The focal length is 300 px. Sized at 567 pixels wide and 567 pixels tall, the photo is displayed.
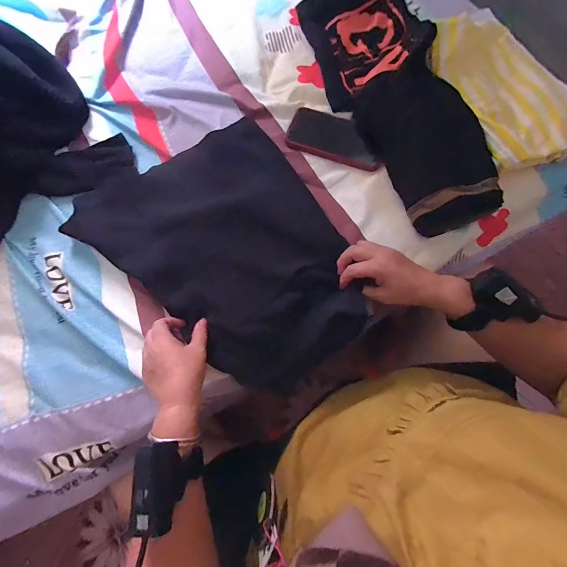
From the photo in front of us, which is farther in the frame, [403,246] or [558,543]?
[403,246]

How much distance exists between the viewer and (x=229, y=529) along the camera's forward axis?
0.480 metres

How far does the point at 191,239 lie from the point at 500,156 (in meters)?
0.465

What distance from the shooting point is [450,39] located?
1.413ft

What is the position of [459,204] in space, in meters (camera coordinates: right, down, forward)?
(0.249, -0.112, 0.411)

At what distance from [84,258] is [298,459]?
41.2 centimetres

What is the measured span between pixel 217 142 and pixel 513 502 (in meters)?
0.545

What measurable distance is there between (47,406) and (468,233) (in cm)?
63.6

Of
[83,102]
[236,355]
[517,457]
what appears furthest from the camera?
[83,102]

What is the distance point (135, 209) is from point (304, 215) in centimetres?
26.9

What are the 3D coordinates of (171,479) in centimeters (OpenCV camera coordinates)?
(-9.9, 17.2, 27.3)

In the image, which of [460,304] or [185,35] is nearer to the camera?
[460,304]

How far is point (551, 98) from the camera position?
16.54 inches

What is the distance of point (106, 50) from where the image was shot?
548 millimetres

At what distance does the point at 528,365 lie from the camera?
349 mm

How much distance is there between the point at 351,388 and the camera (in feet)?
1.427

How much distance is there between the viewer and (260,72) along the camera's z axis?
529 mm

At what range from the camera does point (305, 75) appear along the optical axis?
1.669 feet

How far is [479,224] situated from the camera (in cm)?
43.7

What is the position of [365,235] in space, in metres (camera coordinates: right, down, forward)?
(0.127, -0.076, 0.454)

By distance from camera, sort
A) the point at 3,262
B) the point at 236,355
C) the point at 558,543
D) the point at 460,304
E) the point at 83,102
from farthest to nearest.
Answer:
the point at 83,102 > the point at 3,262 > the point at 236,355 > the point at 460,304 > the point at 558,543

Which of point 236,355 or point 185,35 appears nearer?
point 236,355

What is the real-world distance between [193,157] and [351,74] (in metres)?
0.296
